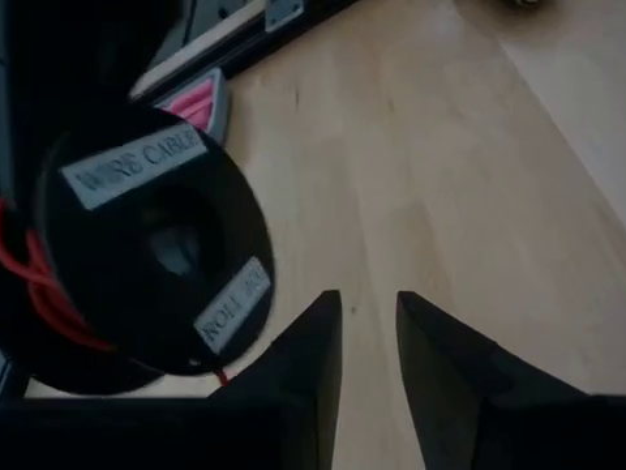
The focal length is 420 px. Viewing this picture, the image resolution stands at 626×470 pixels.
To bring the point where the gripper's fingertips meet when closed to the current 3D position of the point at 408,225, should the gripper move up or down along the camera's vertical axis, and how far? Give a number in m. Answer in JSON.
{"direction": "up", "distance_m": 0.026}

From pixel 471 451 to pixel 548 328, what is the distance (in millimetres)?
150

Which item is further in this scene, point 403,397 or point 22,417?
point 403,397

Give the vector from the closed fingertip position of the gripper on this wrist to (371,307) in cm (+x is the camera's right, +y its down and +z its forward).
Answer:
(1.8, 2.2, 13.5)

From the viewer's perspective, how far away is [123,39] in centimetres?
13.1

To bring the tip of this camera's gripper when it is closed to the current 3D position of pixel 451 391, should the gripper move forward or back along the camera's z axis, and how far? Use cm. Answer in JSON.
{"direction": "back", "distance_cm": 3.9}

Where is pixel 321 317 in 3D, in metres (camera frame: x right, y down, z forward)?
(0.002, 0.017, 0.087)

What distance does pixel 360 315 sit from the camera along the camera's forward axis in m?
0.24

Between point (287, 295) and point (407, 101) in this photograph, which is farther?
point (407, 101)

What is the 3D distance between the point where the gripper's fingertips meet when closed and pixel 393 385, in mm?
120

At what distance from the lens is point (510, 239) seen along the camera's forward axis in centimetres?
22.0

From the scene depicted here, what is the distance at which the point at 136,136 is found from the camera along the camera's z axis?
105mm

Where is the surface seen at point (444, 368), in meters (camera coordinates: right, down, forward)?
(0.023, 0.023, 0.072)

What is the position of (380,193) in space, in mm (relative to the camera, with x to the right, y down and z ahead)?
(46, -28, 287)

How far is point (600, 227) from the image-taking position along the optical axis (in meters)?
0.20

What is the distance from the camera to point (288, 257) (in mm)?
301

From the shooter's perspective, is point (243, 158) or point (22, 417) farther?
point (243, 158)

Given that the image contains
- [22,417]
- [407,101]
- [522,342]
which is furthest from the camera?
[407,101]

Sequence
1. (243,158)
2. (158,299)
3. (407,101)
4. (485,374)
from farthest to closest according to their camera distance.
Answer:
(243,158)
(407,101)
(158,299)
(485,374)

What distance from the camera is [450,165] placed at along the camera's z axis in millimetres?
268

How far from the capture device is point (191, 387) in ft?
0.94

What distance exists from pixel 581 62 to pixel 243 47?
1.208ft

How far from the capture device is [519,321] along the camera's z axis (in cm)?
19.6

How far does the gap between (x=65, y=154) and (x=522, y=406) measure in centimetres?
9.5

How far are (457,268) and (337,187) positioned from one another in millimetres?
118

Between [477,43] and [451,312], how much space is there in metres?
0.22
